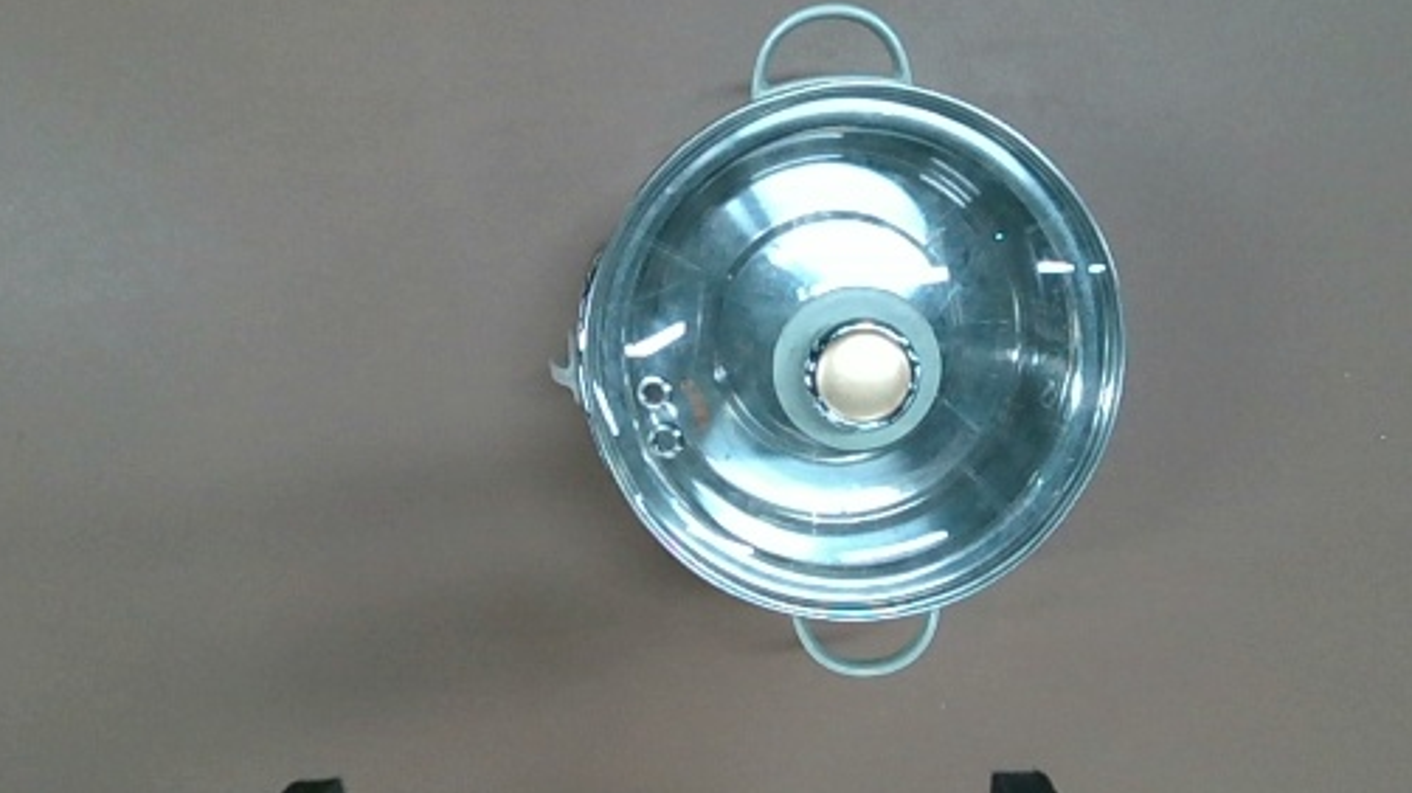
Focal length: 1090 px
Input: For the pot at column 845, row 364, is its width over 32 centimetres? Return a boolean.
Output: false
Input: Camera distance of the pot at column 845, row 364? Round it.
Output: 43 centimetres
